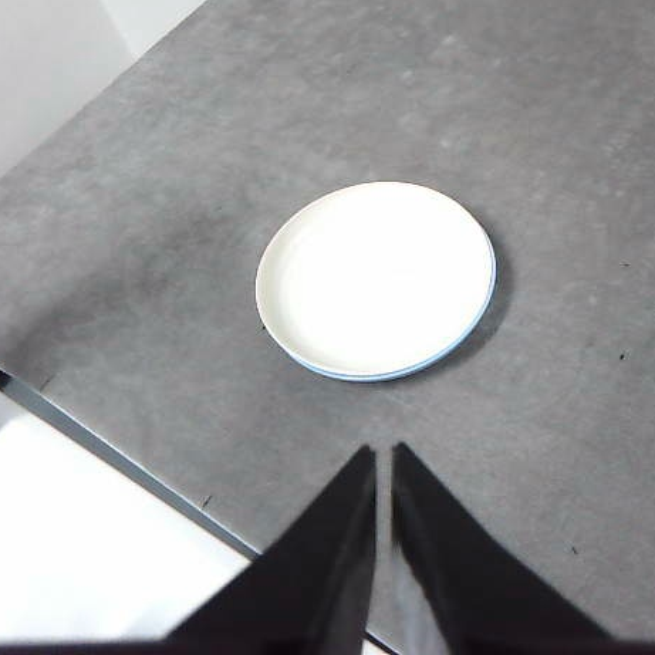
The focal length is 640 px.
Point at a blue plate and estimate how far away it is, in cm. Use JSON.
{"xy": [483, 297], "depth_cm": 50.3}
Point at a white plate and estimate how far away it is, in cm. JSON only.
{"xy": [372, 277], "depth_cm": 56.0}
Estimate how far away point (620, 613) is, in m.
0.383
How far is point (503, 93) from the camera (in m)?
0.679
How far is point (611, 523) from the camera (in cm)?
41.2
